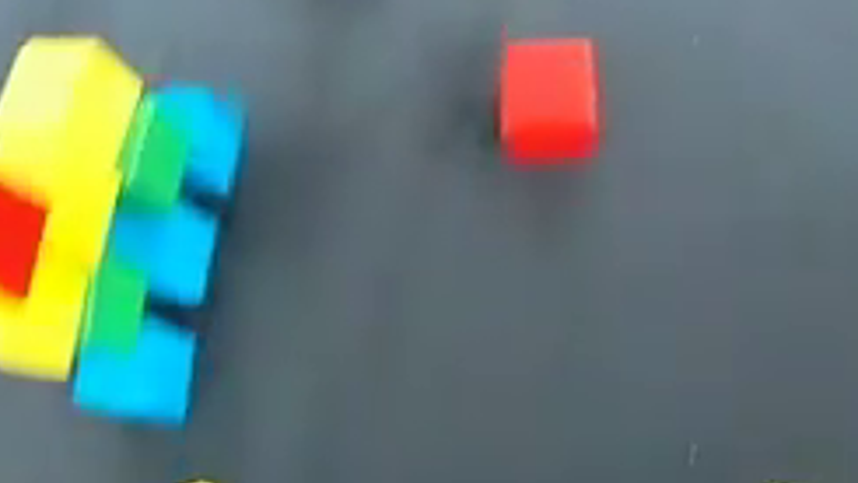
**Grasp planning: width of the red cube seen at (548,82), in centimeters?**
3.0 cm

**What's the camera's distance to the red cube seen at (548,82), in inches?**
9.1 in

